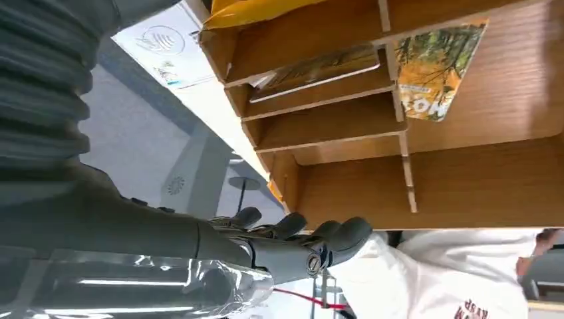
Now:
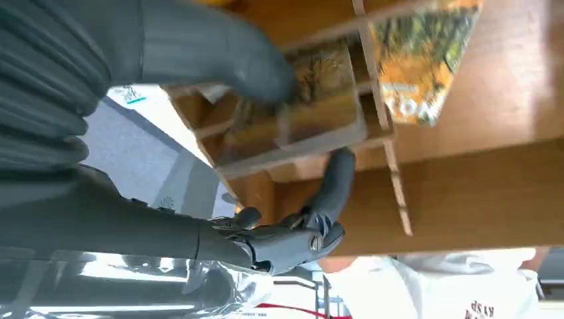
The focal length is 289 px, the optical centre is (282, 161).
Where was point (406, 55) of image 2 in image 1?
[421, 62]
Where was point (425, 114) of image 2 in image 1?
[435, 112]
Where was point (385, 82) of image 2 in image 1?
[402, 83]
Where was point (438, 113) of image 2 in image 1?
[446, 111]
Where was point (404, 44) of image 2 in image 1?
[420, 53]
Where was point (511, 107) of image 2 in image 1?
[509, 109]
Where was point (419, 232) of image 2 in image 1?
[424, 211]
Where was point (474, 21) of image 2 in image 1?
[481, 37]
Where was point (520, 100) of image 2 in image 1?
[517, 103]
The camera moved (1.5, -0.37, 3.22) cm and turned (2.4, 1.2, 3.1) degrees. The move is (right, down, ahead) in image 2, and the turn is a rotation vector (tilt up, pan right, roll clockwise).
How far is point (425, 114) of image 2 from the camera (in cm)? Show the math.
Match in image 1: (435, 112)
Lens distortion: small
Without the rotation = (435, 112) rotated by (-2.4, -1.2, -3.1) degrees = (424, 117)
Shift in y = 117 - 114 = 3 px, too small to triangulate
Depth by eye ≈ 16.9 cm
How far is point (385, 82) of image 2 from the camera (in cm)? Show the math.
Match in image 1: (402, 83)
Lens distortion: small
Without the rotation = (402, 83) rotated by (-2.4, -1.2, -3.1) degrees = (390, 90)
Shift in y = 90 - 82 = 8 px, too small to triangulate
Depth by eye ≈ 16.2 cm
